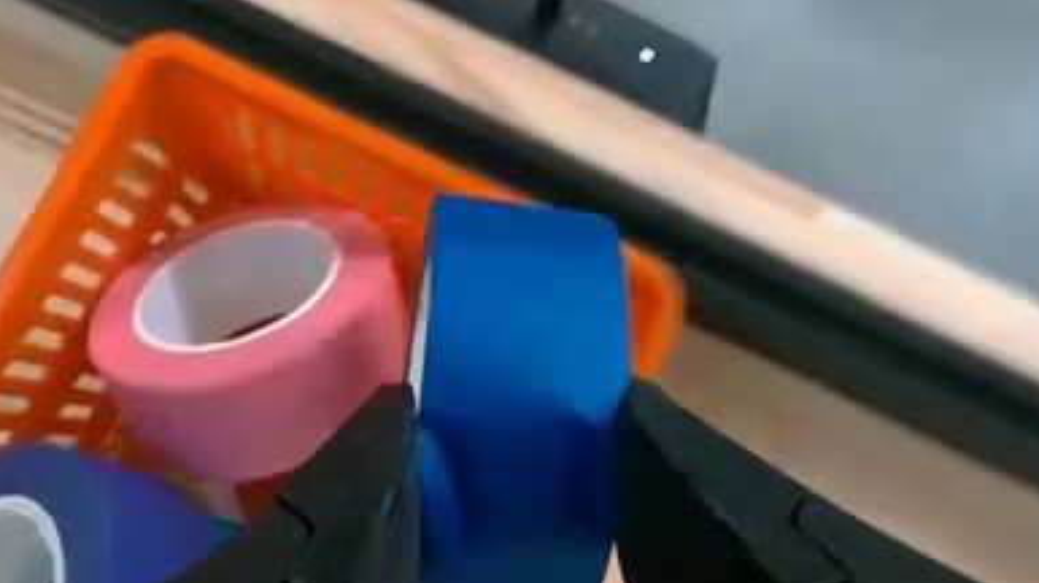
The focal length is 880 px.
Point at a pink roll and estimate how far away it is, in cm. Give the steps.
Location: (246, 330)
Endpoints: (123, 413), (393, 265)
Size in pixels = √((393 - 123)² + (413 - 265)²) = 308 px
Real size ≈ 5.5 cm
Distance from the camera = focal length × real size / size in pixels = 880 × 5.5 / 308 = 15.7 cm
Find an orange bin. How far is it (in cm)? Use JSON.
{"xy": [203, 141], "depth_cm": 18.2}
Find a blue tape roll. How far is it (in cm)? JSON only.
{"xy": [522, 365], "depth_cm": 9.9}
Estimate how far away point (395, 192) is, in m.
0.167
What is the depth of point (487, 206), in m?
0.117
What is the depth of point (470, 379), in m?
0.098
